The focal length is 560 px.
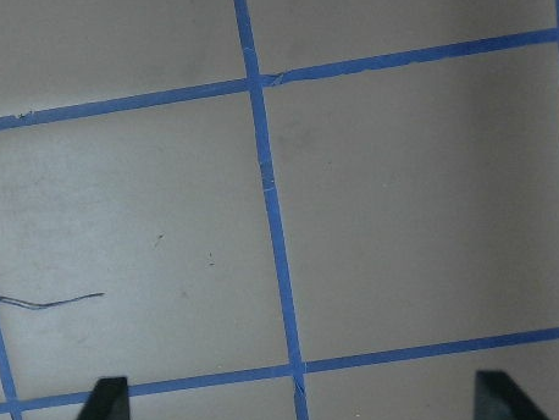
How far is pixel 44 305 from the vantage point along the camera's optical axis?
47.0 cm

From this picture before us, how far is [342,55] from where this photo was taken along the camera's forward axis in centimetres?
43.2

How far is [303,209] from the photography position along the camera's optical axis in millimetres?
457

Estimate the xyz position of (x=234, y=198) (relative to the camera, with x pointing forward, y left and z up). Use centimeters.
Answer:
(45.4, 3.6, 0.9)

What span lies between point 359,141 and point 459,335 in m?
0.185

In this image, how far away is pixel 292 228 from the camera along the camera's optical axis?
18.14 inches

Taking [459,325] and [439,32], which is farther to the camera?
[459,325]

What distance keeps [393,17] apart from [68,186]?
28.8 cm

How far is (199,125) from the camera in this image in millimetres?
441

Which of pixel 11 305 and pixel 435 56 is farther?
pixel 11 305

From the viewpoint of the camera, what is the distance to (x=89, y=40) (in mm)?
425

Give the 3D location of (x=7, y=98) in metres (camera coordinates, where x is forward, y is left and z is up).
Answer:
(0.433, 0.214, 0.088)

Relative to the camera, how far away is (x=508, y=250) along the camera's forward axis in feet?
1.536

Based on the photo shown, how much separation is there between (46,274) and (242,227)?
0.167m

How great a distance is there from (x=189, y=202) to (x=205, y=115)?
0.071 meters

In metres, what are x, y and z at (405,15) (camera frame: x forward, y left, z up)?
(0.426, -0.096, 0.149)

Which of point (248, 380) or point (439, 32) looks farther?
point (248, 380)

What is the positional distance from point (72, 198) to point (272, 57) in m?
0.196

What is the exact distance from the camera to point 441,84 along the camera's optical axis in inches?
17.24

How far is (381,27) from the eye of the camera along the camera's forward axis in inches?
16.83

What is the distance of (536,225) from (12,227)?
425mm
